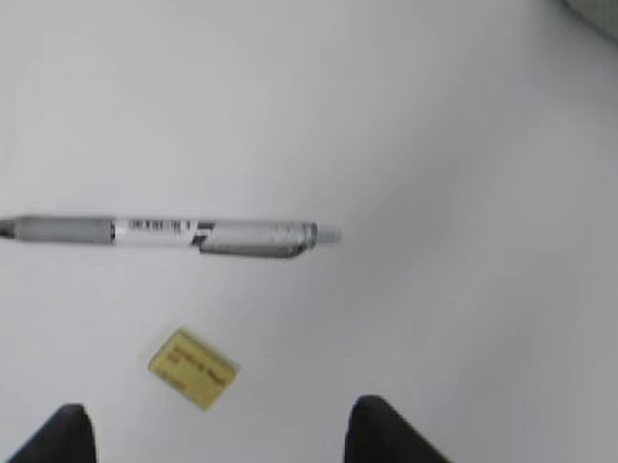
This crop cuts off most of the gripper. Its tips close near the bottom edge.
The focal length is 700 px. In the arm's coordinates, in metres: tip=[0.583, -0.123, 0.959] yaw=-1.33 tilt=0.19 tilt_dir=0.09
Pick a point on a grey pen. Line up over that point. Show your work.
Grey pen: pixel (158, 232)
Going straight down, the gripper lands at: (203, 265)
Gap right in the picture ~ -0.018 m
Gap up in the picture ~ 0.016 m
Picture right, in the arm's axes = (cos(yaw), sin(yaw)) = (cos(-1.33), sin(-1.33)) = (0.238, -0.971)
Picture up, in the arm's axes = (-sin(yaw), cos(yaw)) = (0.971, 0.238)
Move = gap right * picture right + gap up * picture up = -0.018 * (0.238, -0.971) + 0.016 * (0.971, 0.238) = (0.011, 0.021) m
Target = tip + move = (0.583, -0.123) + (0.011, 0.021) = (0.594, -0.102) m
Distance to move = sqrt(0.011**2 + 0.021**2) = 0.024 m
Lined up already (within 0.02 m)? 0.024 >= 0.02, so no
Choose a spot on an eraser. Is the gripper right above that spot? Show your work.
Eraser: pixel (196, 370)
Going straight down, the gripper lands at: (203, 265)
Gap right in the picture ~ -0.003 m
Gap up in the picture ~ -0.042 m
Picture right, in the arm's axes = (cos(yaw), sin(yaw)) = (cos(-1.33), sin(-1.33)) = (0.238, -0.971)
Picture up, in the arm's axes = (-sin(yaw), cos(yaw)) = (0.971, 0.238)
Move = gap right * picture right + gap up * picture up = -0.003 * (0.238, -0.971) + (-0.042) * (0.971, 0.238) = (-0.041, -0.007) m
Target = tip + move = (0.583, -0.123) + (-0.041, -0.007) = (0.542, -0.130) m
Distance to move = sqrt((-0.041)**2 + (-0.007)**2) = 0.042 m
Lined up (within 0.02 m)? 0.042 >= 0.02, so no
